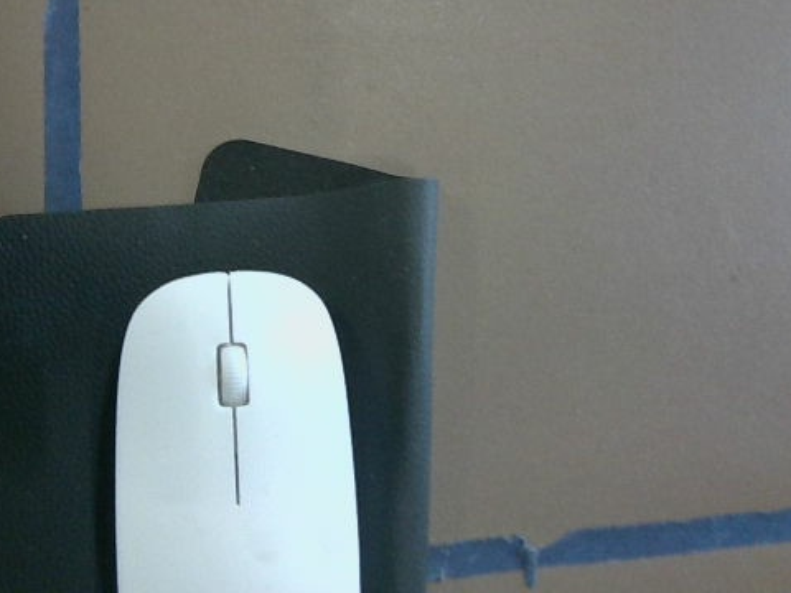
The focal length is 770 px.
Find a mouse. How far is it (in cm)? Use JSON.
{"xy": [233, 437], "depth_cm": 19.3}
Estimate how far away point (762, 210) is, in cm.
24.5
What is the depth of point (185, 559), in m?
0.187
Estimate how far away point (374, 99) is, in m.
0.233
